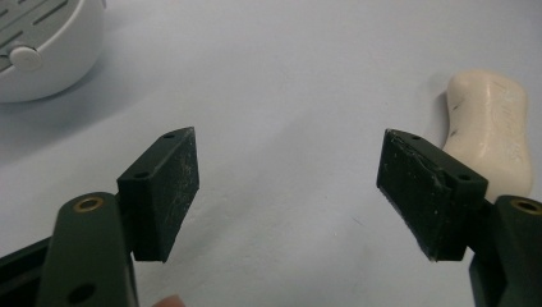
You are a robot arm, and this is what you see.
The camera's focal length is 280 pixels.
What's the z-distance of the soap at (x=492, y=132) from the camera in cm? No need to be exact. approx. 16 cm
How much more depth does the point at (x=478, y=118) have than the dish at (x=45, y=47) in cm? No need to be exact. approx. 5 cm
Is it the point at (x=19, y=97) or the point at (x=509, y=30) that's closer to the camera? the point at (x=19, y=97)
Compare the depth of the point at (x=23, y=218) and the point at (x=523, y=214). Which is farther? the point at (x=23, y=218)
What's the z-distance of the point at (x=56, y=37) from the camera in cm? No need to be exact. approx. 12 cm
What is the distance between the camera and the point at (x=18, y=238) in cm? No need to be exact. approx. 12 cm
